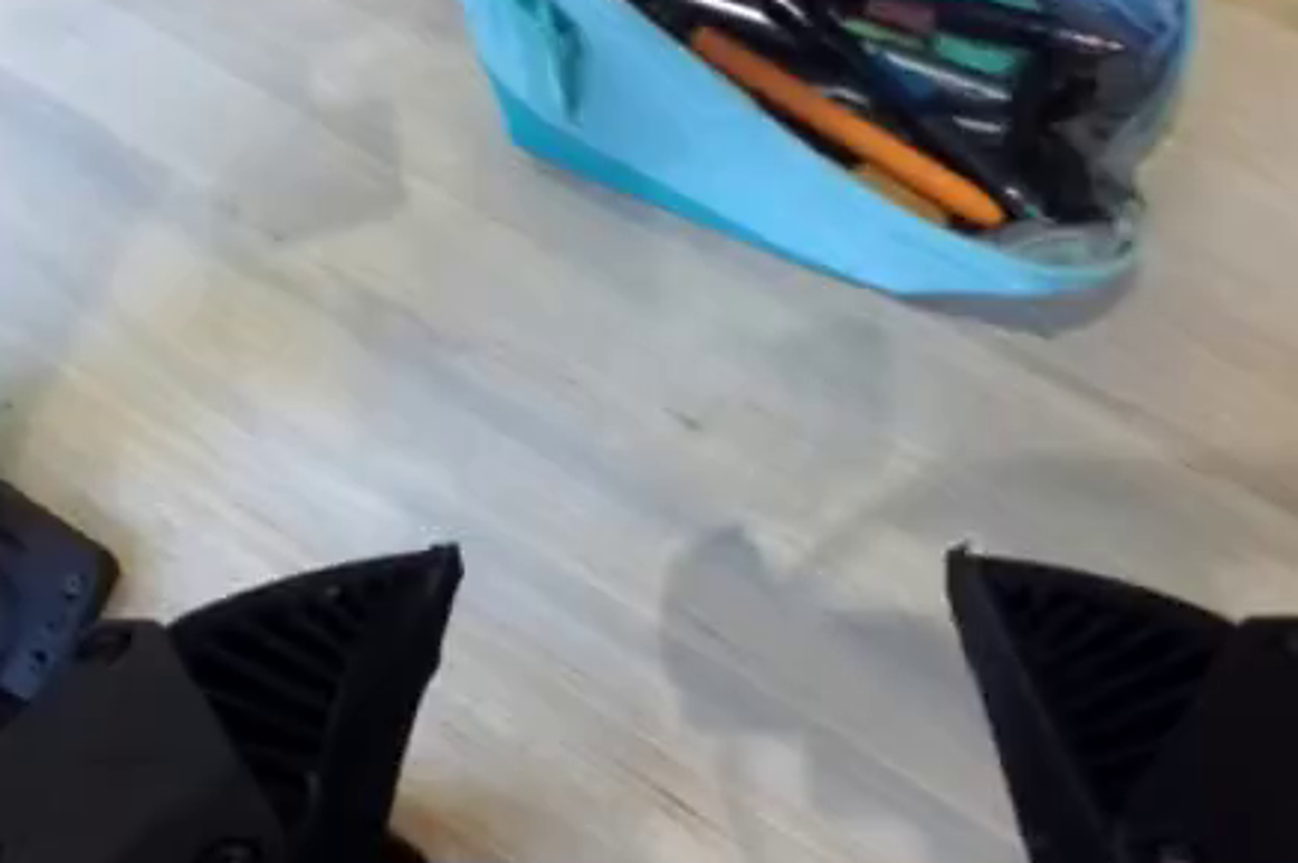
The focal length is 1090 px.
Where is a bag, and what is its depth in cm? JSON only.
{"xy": [739, 206], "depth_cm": 36.2}
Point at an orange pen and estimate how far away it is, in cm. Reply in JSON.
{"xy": [855, 135], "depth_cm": 34.6}
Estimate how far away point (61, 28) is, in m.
0.45
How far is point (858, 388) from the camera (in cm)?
39.1
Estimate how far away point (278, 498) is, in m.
0.44
